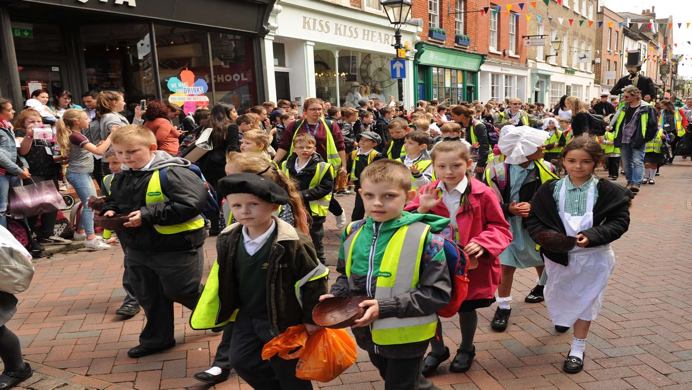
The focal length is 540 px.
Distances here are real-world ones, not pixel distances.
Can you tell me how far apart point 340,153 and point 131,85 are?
17.8 ft

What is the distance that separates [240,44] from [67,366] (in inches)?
398

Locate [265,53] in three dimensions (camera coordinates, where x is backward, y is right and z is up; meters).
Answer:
(-13.10, -1.95, 3.42)

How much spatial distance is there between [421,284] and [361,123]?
9.09m

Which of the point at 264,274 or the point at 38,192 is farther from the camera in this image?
the point at 38,192

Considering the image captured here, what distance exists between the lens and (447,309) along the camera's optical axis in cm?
265

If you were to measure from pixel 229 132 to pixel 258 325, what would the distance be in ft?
13.7

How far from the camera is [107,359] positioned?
3.87 metres

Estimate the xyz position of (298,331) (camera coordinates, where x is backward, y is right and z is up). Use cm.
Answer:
(-268, -24, -68)

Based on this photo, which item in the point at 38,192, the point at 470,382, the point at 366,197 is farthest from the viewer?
the point at 38,192

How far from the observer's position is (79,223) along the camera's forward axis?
730cm

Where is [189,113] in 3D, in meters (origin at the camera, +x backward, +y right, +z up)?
(-11.56, -3.34, 1.74)

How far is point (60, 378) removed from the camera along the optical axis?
3594 mm

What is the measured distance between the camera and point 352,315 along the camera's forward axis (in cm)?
232

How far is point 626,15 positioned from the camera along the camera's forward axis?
5267 cm

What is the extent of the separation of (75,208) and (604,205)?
670 centimetres

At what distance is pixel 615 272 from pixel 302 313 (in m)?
4.12

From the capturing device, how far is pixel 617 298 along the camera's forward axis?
4798 mm

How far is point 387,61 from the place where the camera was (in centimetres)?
1921

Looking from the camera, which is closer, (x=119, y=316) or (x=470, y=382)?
(x=470, y=382)

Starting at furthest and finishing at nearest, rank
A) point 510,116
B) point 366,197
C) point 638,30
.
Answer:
point 638,30
point 510,116
point 366,197

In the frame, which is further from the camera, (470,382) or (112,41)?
(112,41)

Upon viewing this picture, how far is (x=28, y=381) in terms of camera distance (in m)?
3.57
